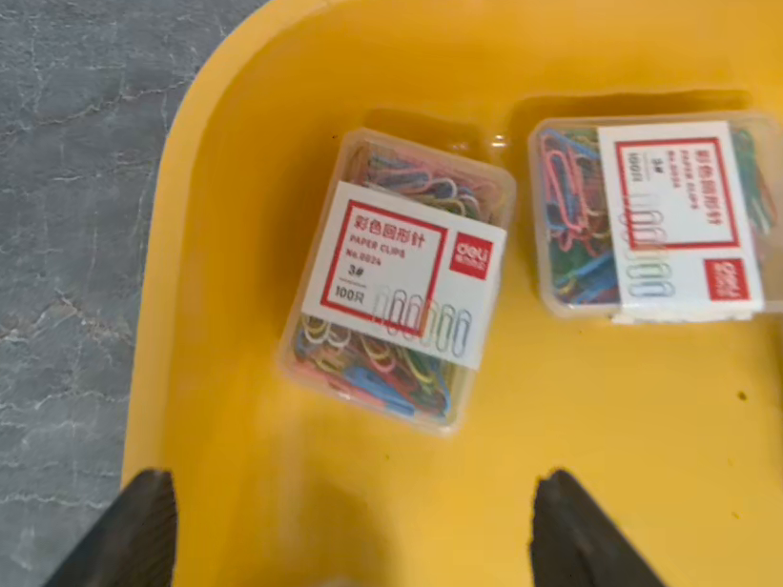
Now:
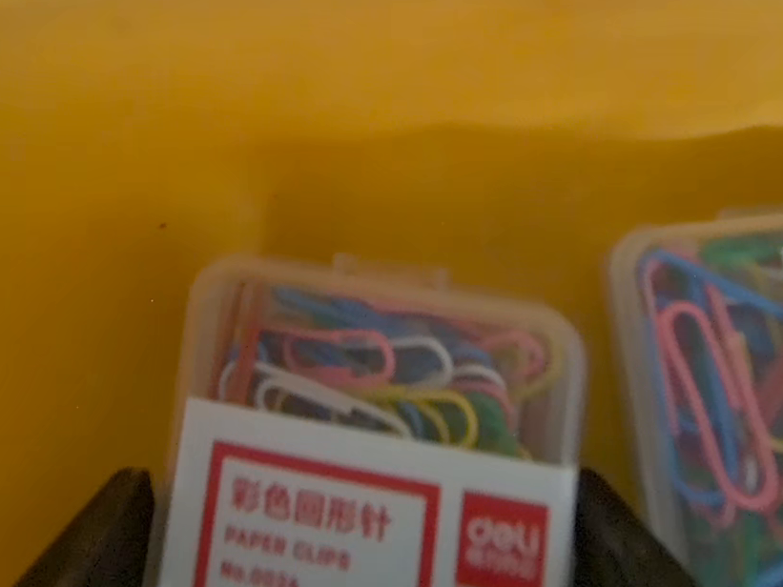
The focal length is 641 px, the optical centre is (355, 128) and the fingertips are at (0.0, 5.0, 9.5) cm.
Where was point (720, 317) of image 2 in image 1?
[570, 157]
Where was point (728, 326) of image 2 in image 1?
[573, 161]
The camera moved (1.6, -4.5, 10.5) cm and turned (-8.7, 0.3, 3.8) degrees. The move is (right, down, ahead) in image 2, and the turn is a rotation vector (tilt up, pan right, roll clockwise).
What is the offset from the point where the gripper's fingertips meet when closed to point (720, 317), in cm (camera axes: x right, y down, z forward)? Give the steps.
In image 1: (570, 157)
Lens distortion: small
With the camera's turn undone = (570, 157) rotated by (8.7, -0.3, -3.8) degrees = (566, 45)
Disparity in y = 45 - 317 = -272 px
Pixels from centre = 45 - 128 = -83 px
Depth = (focal length * move down - pixels from centre * move ahead) / disparity = (641 * (-4.5) - (-83) * 10.5) / (-272) = (-2884.5 - (-871.5)) / (-272) = -2013 / (-272) = 7.4 cm
Right of the camera ~ 4.2 cm
Down from the camera ~ 2.0 cm
From the fingertips = (right, down, depth) - fingertips = (4.2, 2.0, 7.4) - (0.0, 5.0, 9.5) = (4.2, -3.0, -2.1) cm
Between the fingers? no
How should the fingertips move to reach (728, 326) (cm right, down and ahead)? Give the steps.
In image 1: (573, 161)
Lens distortion: small
With the camera's turn undone = (573, 161) rotated by (8.7, -0.3, -3.8) degrees = (569, 49)
Disparity in y = 49 - 326 = -277 px
Pixels from centre = 49 - 128 = -79 px
Depth = (focal length * move down - pixels from centre * move ahead) / disparity = (641 * (-4.5) - (-79) * 10.5) / (-277) = (-2884.5 - (-829.5)) / (-277) = -2055 / (-277) = 7.4 cm
Right of the camera ~ 4.3 cm
Down from the camera ~ 2.1 cm
From the fingertips = (right, down, depth) - fingertips = (4.3, 2.1, 7.4) - (0.0, 5.0, 9.5) = (4.3, -2.9, -2.1) cm
Between the fingers? no
